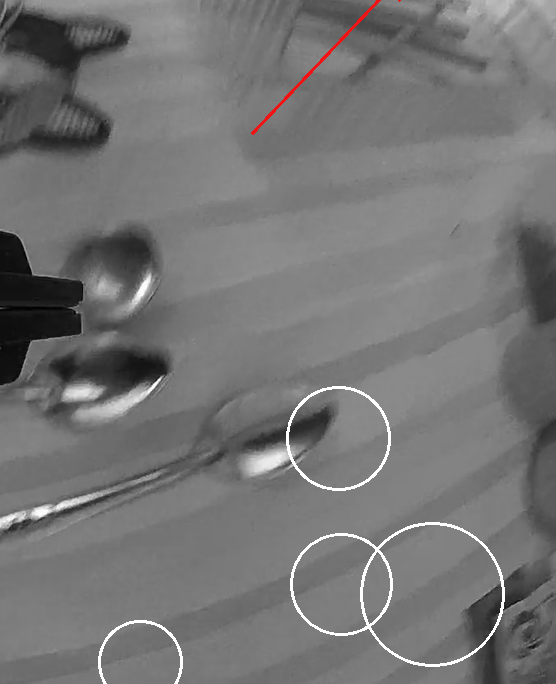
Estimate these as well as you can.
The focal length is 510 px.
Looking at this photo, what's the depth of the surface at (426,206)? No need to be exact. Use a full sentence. In this image, the depth of the surface at (426,206) is roughly 11 inches.
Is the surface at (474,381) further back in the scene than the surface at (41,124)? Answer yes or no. Yes
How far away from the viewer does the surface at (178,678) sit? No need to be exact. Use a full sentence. As far as I can tell, the surface at (178,678) is 7 inches from the camera.
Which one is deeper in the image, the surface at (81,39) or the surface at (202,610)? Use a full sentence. Ranking the surface at (202,610) and the surface at (81,39) by depth, the farther comes out as the surface at (81,39).
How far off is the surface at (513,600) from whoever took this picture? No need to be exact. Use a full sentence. The z-distance from the camera to the surface at (513,600) is 10 inches.
